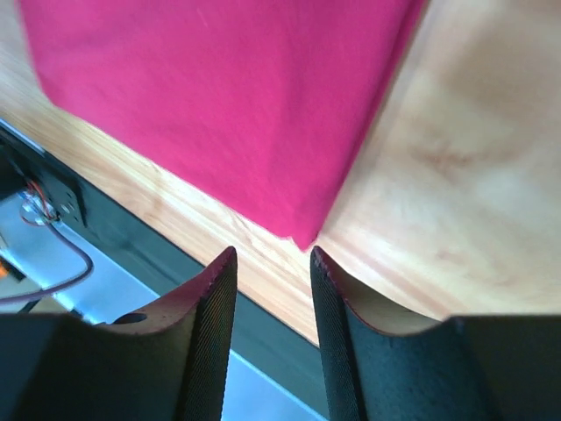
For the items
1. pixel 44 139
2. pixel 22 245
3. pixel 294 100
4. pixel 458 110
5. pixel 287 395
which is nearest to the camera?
pixel 458 110

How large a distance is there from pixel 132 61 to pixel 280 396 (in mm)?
370

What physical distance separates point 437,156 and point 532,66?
43 mm

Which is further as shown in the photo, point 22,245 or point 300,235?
point 22,245

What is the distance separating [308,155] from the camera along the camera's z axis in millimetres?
164

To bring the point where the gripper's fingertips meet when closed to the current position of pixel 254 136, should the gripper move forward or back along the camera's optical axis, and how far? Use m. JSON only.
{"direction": "forward", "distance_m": 0.026}

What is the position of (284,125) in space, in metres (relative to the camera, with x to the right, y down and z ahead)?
(0.004, -0.040, 0.162)

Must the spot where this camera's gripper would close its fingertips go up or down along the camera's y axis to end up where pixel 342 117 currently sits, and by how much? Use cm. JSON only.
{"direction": "up", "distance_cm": 5.9}

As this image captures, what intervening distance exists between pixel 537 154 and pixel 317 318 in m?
0.10

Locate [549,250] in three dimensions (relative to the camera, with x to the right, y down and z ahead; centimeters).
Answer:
(11.1, 1.7, 13.7)

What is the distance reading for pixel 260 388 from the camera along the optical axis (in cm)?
40.9

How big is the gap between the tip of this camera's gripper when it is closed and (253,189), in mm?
59

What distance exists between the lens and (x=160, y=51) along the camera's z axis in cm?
17.1

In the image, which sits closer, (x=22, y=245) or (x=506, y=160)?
(x=506, y=160)

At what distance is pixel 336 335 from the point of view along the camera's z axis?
89 millimetres

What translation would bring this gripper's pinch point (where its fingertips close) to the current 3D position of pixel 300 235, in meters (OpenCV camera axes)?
(0.015, -0.005, 0.051)

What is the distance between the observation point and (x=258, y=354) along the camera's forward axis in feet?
1.17

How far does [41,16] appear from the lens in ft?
0.67

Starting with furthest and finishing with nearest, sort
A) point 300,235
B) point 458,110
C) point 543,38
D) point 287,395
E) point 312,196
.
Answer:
point 287,395 > point 300,235 > point 312,196 > point 458,110 > point 543,38

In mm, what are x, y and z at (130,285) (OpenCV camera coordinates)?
(-186, 97, 430)

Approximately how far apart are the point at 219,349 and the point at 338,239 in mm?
110

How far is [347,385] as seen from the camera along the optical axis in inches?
2.99

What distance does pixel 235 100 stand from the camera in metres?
0.17

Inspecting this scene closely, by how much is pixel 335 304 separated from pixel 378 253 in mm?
105

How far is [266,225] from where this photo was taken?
211 millimetres

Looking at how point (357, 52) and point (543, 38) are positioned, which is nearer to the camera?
point (543, 38)

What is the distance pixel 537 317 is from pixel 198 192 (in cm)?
22.4
